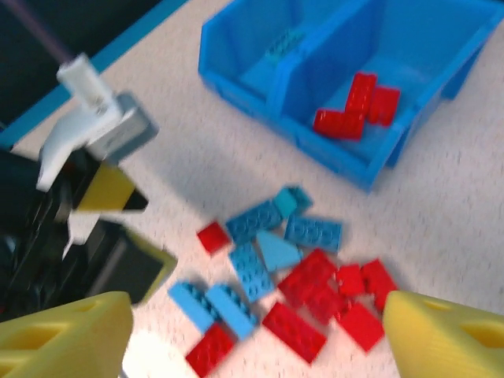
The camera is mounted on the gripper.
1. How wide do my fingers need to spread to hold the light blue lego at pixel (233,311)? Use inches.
About 1.1in, judging by the image.
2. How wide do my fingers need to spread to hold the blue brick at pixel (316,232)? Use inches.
About 1.4in, judging by the image.
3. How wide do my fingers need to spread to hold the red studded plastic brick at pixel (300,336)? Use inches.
About 1.1in, judging by the image.
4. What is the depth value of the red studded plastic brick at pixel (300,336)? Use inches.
Roughly 12.1in.
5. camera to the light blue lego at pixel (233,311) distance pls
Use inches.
About 12.8in.
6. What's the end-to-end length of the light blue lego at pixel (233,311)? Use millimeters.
Roughly 64mm at its longest.
